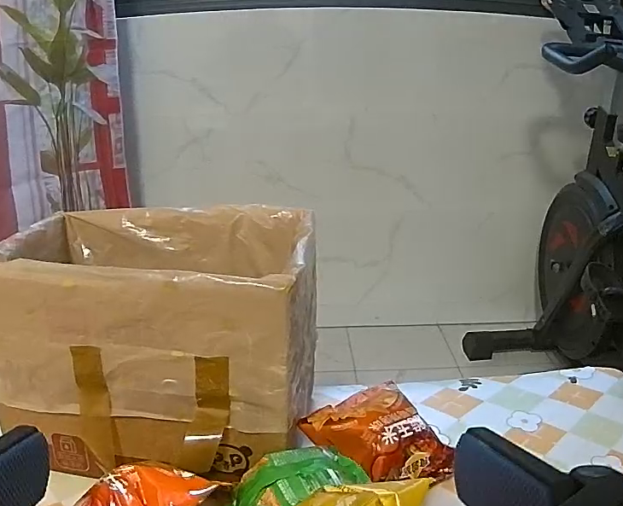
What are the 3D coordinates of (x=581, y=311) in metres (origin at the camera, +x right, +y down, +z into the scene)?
(0.707, 0.147, 1.551)

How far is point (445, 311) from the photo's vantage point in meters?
1.989

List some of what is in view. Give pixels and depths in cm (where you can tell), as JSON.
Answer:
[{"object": "green bag", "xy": [288, 496]}, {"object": "tabletop", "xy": [553, 410], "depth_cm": 67.5}, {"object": "cardboard box", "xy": [143, 332], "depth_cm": 49.1}]

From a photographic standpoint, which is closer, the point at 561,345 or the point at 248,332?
the point at 248,332

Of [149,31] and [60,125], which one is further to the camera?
[149,31]

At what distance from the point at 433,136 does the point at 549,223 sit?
1.374 feet

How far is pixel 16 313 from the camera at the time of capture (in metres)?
0.500

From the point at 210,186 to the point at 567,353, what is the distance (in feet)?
3.712

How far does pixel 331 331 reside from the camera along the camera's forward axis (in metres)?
1.961

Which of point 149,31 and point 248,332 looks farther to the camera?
point 149,31

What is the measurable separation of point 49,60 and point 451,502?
1271 millimetres

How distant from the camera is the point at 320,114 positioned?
5.875 ft

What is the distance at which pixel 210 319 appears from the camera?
0.481 meters

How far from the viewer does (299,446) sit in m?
0.553

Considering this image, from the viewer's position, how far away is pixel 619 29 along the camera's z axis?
4.628 feet

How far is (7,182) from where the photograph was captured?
127.3cm

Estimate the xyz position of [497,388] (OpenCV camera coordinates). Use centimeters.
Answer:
(22.6, 16.0, 72.9)

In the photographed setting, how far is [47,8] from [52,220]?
35.11 inches
